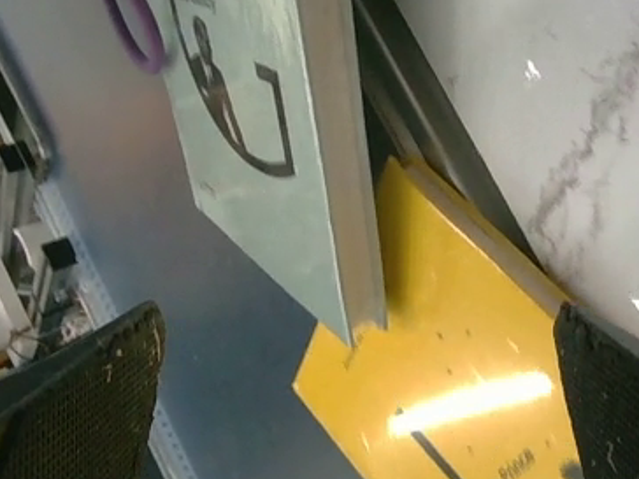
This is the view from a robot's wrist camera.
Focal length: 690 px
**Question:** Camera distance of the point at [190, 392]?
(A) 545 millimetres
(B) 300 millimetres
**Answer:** (A) 545 millimetres

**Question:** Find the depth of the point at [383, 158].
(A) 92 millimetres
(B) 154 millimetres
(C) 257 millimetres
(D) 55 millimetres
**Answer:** (C) 257 millimetres

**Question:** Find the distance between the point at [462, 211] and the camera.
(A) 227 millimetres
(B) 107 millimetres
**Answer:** (A) 227 millimetres

